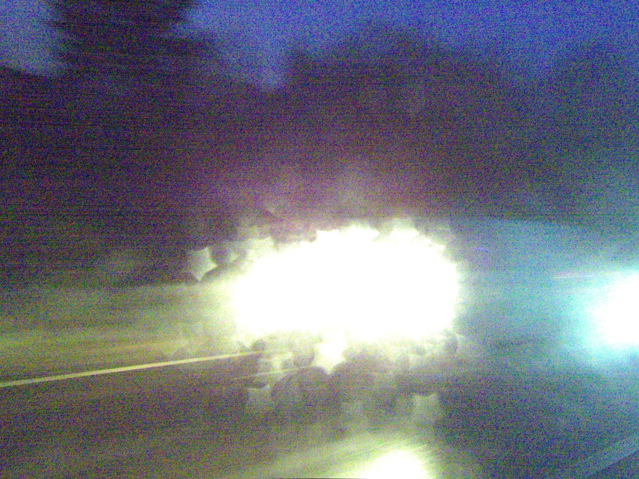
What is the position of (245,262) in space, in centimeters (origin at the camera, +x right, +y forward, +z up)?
(-196, 1035, -57)

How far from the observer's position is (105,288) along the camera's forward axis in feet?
27.1

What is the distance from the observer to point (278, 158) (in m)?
15.9

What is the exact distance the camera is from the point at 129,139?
457 inches

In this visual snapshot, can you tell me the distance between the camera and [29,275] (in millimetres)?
8018

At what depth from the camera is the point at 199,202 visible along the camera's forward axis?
1179cm

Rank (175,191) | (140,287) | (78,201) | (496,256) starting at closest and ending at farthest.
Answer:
1. (496,256)
2. (140,287)
3. (78,201)
4. (175,191)

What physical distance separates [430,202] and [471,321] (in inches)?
542

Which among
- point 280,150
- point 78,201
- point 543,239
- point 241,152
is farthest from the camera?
point 241,152

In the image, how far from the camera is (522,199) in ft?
59.6

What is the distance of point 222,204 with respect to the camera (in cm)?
1201

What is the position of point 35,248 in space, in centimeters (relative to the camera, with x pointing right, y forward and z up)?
(-622, 863, -19)

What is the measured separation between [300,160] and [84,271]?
9954 millimetres

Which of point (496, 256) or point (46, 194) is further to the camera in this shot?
point (46, 194)

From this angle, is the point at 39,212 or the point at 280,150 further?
the point at 280,150

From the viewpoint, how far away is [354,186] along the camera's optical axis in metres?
15.7

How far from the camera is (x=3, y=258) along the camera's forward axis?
8.00 m

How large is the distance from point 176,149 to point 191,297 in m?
7.50

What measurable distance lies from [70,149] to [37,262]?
3.61 m

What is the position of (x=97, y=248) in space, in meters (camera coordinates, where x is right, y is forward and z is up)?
(-5.28, 9.36, -0.20)

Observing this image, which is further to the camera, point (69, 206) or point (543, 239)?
point (69, 206)

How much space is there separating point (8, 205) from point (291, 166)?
30.2ft

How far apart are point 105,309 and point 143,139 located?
567cm
